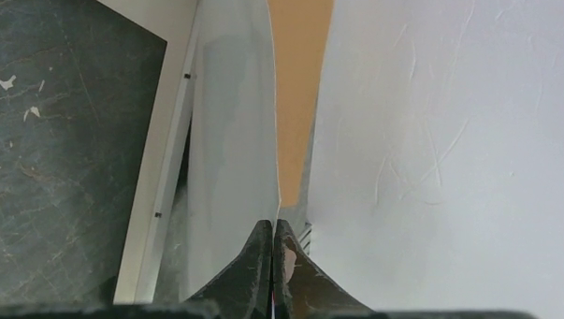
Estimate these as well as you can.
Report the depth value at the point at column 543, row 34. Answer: roughly 66.1 centimeters
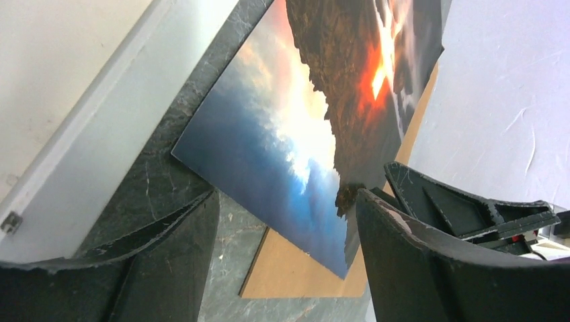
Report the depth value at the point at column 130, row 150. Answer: roughly 8.7 centimeters
